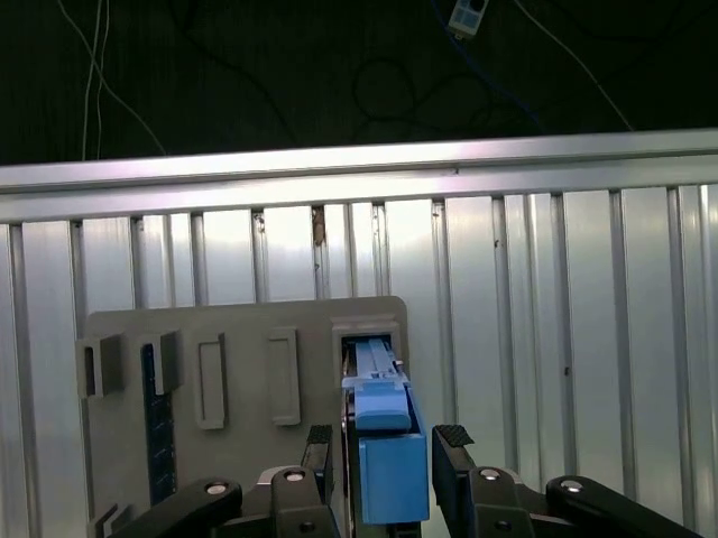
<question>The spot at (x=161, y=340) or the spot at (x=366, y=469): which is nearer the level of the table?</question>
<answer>the spot at (x=161, y=340)</answer>
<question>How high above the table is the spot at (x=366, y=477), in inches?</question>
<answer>6 inches</answer>
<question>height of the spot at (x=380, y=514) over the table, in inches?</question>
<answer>6 inches</answer>
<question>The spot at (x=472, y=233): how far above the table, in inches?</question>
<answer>0 inches</answer>
